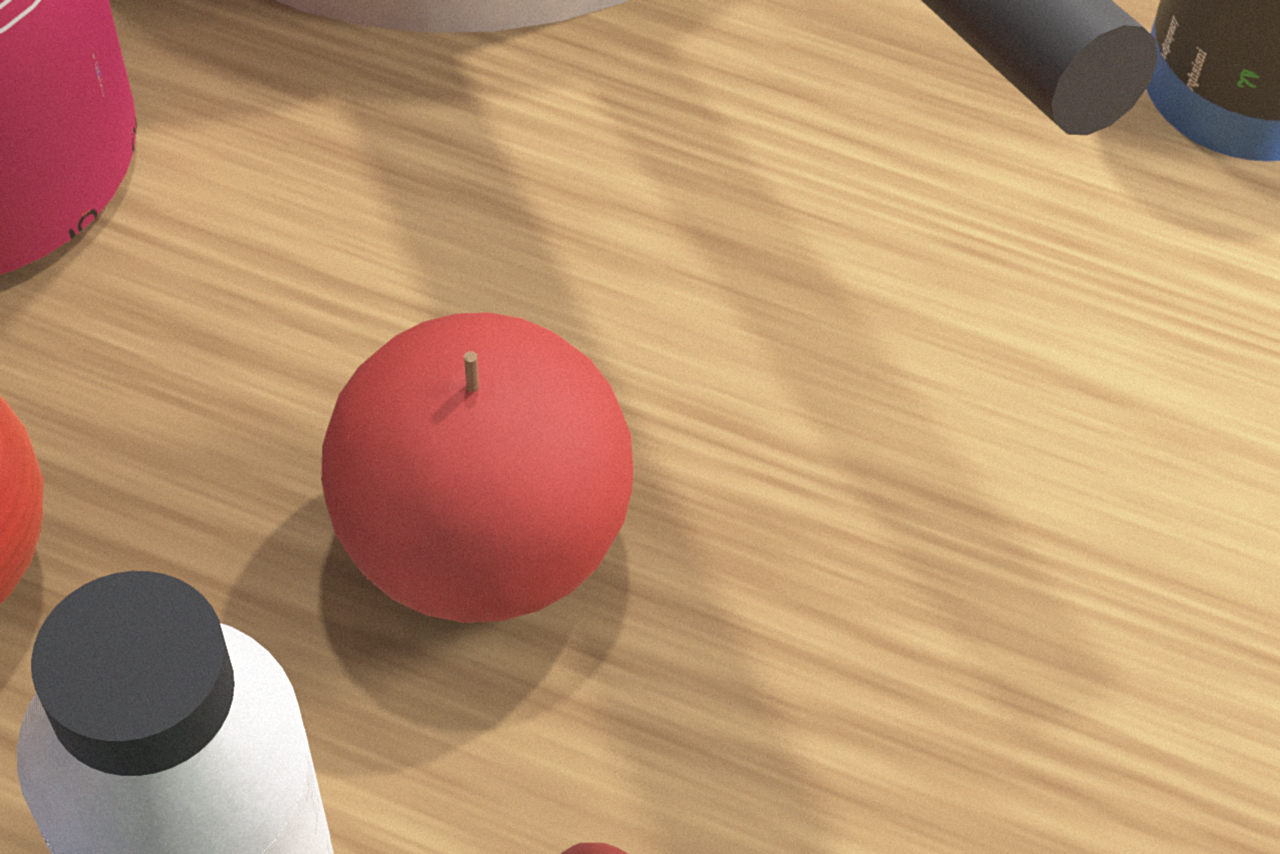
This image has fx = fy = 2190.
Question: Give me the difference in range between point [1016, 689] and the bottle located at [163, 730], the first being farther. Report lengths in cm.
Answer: 12.1

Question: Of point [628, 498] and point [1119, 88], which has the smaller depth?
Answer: point [1119, 88]

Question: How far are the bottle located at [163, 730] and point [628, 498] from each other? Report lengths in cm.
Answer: 13.6

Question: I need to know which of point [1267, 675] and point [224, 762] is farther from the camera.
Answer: point [1267, 675]

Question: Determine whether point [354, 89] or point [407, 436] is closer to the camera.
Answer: point [407, 436]

